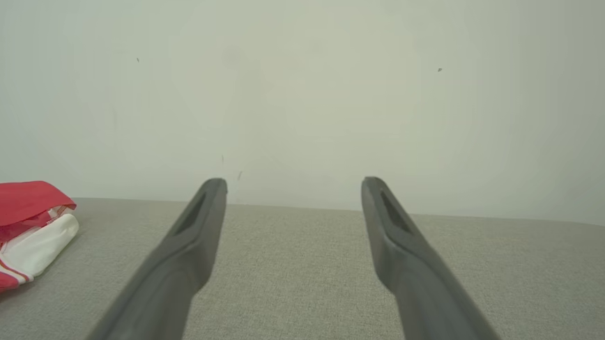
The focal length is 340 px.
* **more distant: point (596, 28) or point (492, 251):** point (596, 28)
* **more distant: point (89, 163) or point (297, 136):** point (89, 163)
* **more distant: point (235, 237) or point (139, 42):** point (139, 42)
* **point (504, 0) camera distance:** 49.0 centimetres
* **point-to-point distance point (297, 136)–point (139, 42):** 34.2 centimetres
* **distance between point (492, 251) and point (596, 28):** 36.3 centimetres
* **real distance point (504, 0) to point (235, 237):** 50.2 centimetres
